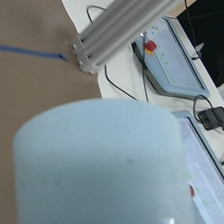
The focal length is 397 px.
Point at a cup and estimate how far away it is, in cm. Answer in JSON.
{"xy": [105, 194], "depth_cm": 13.3}
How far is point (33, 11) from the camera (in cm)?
62.3
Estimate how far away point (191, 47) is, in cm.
104.7
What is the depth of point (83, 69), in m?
0.637
